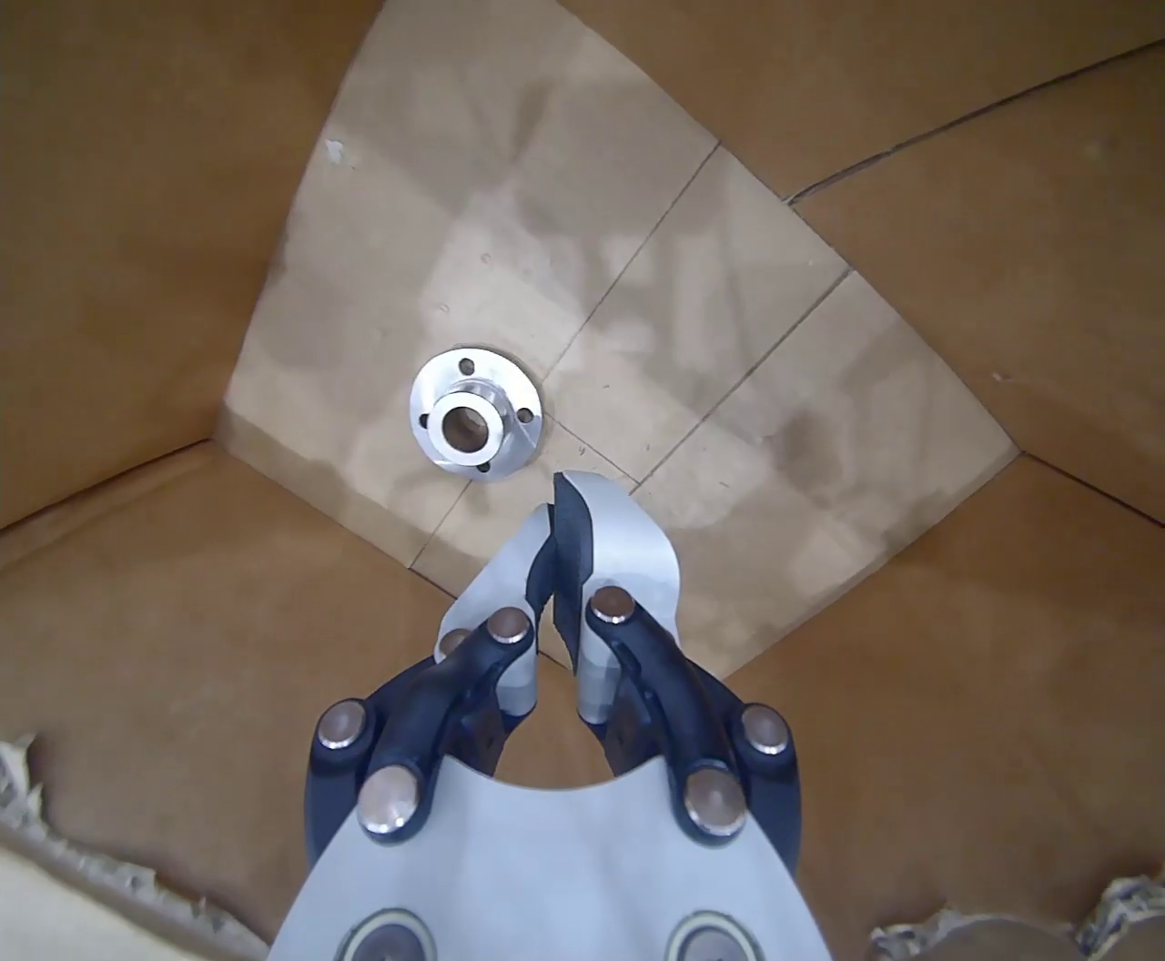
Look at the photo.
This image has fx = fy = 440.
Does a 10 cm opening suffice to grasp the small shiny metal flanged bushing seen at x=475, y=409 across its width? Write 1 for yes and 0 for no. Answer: 1
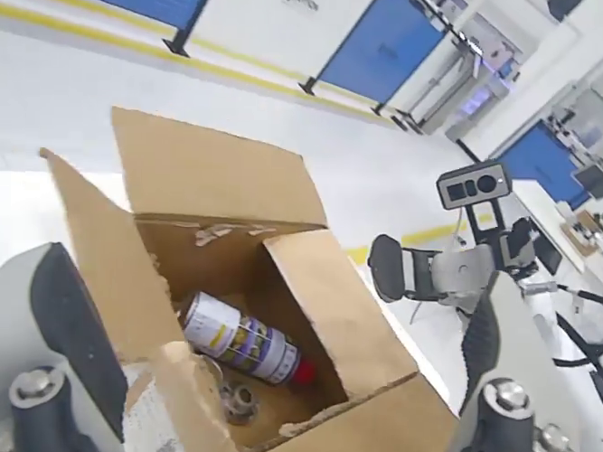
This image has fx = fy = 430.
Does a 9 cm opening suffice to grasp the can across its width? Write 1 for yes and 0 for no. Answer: 1
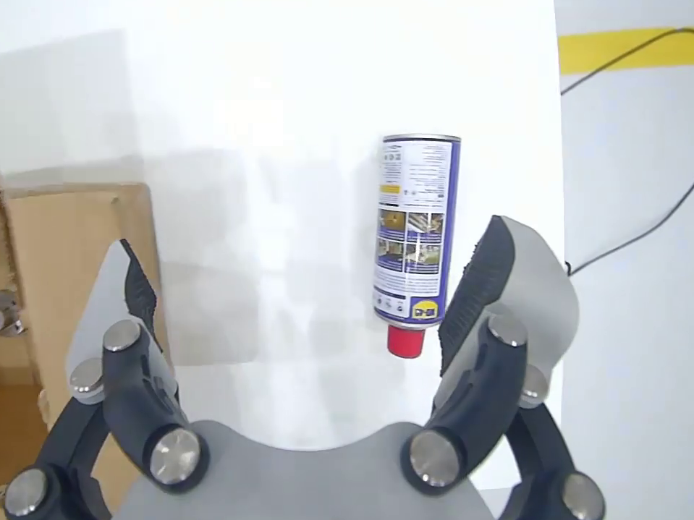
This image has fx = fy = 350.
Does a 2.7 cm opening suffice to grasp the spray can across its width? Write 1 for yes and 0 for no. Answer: 0
